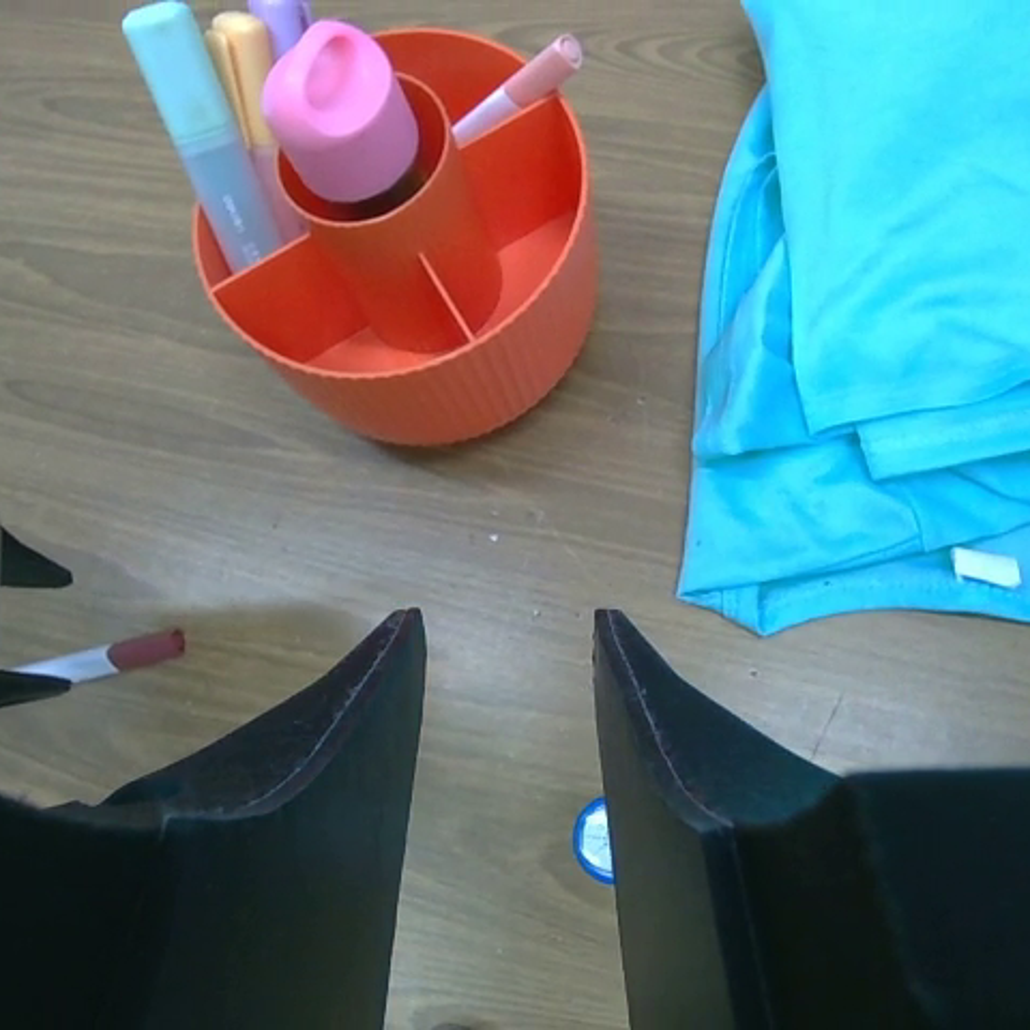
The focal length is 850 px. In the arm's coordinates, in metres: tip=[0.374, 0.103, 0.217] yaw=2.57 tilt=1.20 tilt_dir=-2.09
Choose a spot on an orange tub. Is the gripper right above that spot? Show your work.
Orange tub: at (421, 385)
Spot straight below the gripper: (599, 724)
Error right in the image ≈ -0.052 m
Error up in the image ≈ 0.110 m
Image right, in the arm's axes = (cos(yaw), sin(yaw)) = (cos(2.57), sin(2.57)) = (-0.841, 0.541)
Image up, in the arm's axes = (-sin(yaw), cos(yaw)) = (-0.541, -0.841)
Move = error right · image right + error up · image up = -0.052 · (-0.841, 0.541) + 0.110 · (-0.541, -0.841) = (-0.016, -0.121) m
Goal = tip + move = (0.374, 0.103) + (-0.016, -0.121) = (0.358, -0.018) m
Length of the move = √((-0.016)² + (-0.121)²) = 0.122 m
Lined up (within 0.02 m)? 0.122 ≥ 0.02, so no
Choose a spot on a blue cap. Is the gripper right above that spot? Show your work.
Blue cap: at (164, 37)
Spot straight below the gripper: (599, 724)
Error right in the image ≈ -0.127 m
Error up in the image ≈ 0.217 m
Image right, in the arm's axes = (cos(yaw), sin(yaw)) = (cos(2.57), sin(2.57)) = (-0.841, 0.541)
Image up, in the arm's axes = (-sin(yaw), cos(yaw)) = (-0.541, -0.841)
Move = error right · image right + error up · image up = -0.127 · (-0.841, 0.541) + 0.217 · (-0.541, -0.841) = (-0.011, -0.251) m
Goal = tip + move = (0.374, 0.103) + (-0.011, -0.251) = (0.363, -0.148) m
Length of the move = √((-0.011)² + (-0.251)²) = 0.251 m
Lined up (within 0.02 m)? 0.251 ≥ 0.02, so no
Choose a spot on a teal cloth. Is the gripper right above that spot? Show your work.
Teal cloth: at (960, 310)
Spot straight below the gripper: (599, 724)
Error right in the image ≈ 0.157 m
Error up in the image ≈ 0.162 m
Image right, in the arm's axes = (cos(yaw), sin(yaw)) = (cos(2.57), sin(2.57)) = (-0.841, 0.541)
Image up, in the arm's axes = (-sin(yaw), cos(yaw)) = (-0.541, -0.841)
Move = error right · image right + error up · image up = 0.157 · (-0.841, 0.541) + 0.162 · (-0.541, -0.841) = (-0.220, -0.051) m
Goal = tip + move = (0.374, 0.103) + (-0.220, -0.051) = (0.154, 0.052) m
Length of the move = √((-0.220)² + (-0.051)²) = 0.226 m
Lined up (within 0.02 m)? 0.226 ≥ 0.02, so no
